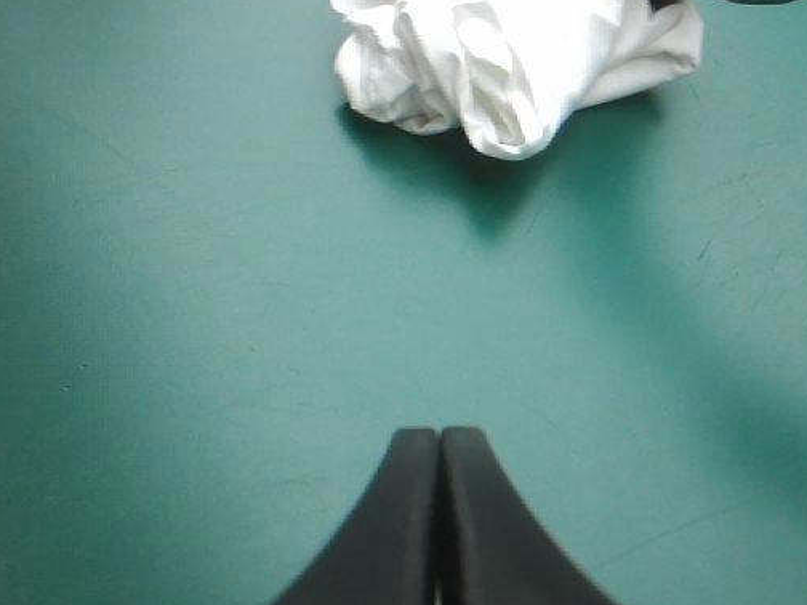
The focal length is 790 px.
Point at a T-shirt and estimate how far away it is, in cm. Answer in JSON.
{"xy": [517, 44], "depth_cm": 44.0}
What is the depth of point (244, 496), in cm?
40.3
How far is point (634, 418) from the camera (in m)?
0.450
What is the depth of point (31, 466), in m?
0.398
